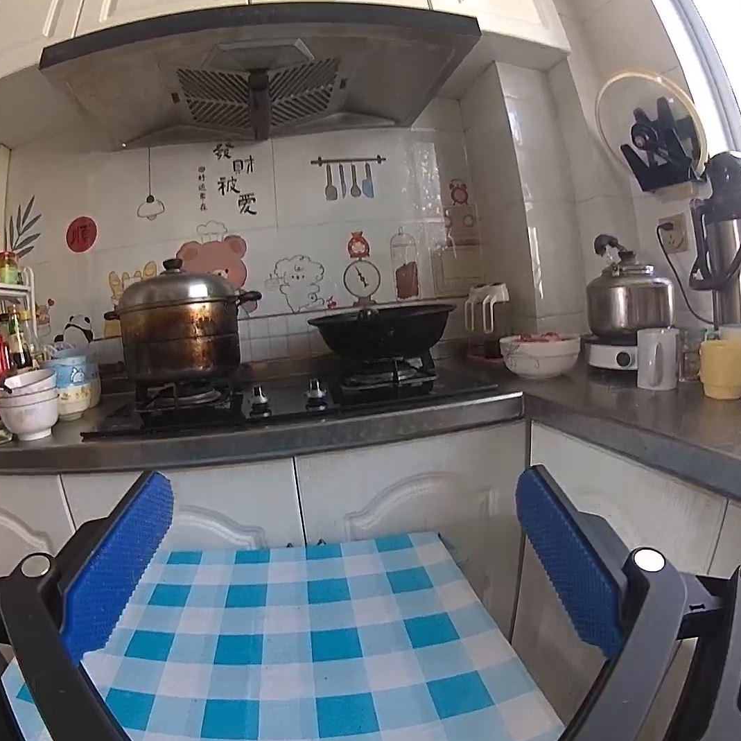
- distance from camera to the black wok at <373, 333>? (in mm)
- Estimated at 808 millimeters.
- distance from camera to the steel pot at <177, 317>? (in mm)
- Estimated at 748 millimeters.
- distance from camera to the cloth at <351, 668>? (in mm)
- Estimated at 367 millimeters.
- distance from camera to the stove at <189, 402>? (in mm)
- Estimated at 773 millimeters.
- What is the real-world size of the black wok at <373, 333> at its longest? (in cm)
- Best guess, 25 centimeters.
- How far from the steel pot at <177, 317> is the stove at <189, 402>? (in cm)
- 16 centimeters
